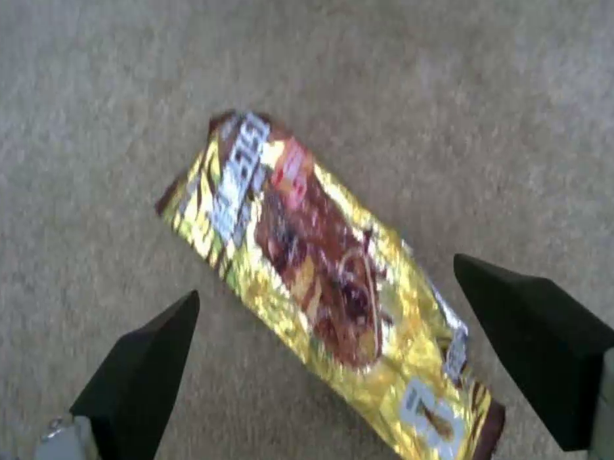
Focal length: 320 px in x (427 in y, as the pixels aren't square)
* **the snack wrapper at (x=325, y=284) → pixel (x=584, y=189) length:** 166 millimetres
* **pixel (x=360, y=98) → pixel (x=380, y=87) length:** 15 millimetres
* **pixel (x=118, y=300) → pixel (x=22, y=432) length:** 61 millimetres
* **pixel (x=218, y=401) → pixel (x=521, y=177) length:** 198 millimetres
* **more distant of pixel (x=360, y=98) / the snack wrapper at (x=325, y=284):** pixel (x=360, y=98)
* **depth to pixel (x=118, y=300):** 169 millimetres
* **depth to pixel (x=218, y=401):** 162 millimetres
